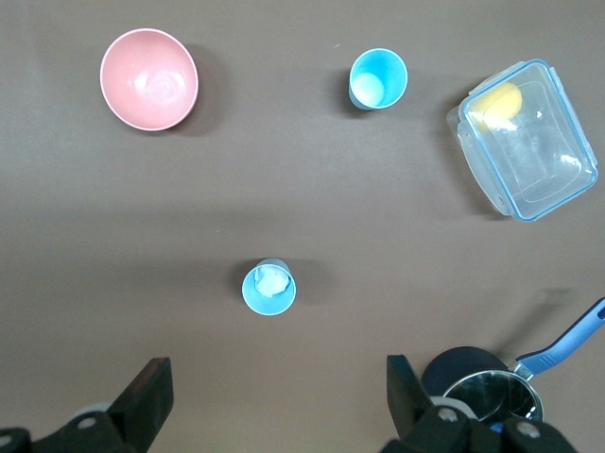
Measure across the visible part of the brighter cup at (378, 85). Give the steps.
Physical size ≈ 8.5 cm
Opposite edges: (378, 48), (378, 108)
Size in the image = 108 − 48 = 60 px
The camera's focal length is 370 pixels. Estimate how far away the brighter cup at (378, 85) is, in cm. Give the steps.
Distance = focal length × physical size ÷ size in the image = 370 × 8.5 ÷ 60 = 52.4 cm
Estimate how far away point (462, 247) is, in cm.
60.1
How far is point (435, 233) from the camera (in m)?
0.596
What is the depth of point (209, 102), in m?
0.557
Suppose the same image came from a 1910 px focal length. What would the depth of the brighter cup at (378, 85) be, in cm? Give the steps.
Distance = focal length × physical size ÷ size in the image = 1910 × 8.5 ÷ 60 = 270.6 cm
